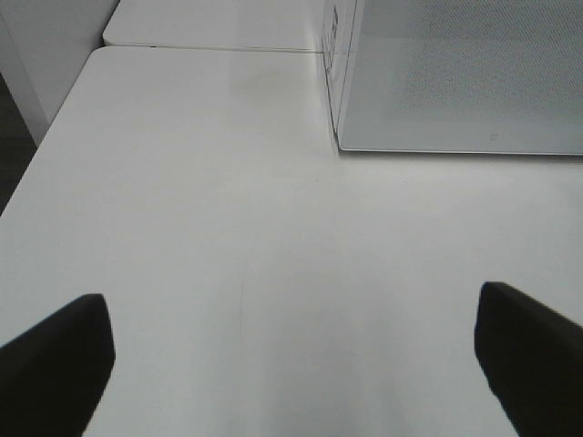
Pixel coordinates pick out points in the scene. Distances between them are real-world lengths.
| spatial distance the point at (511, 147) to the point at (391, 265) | 22.8 cm. |
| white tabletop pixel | (229, 228) |
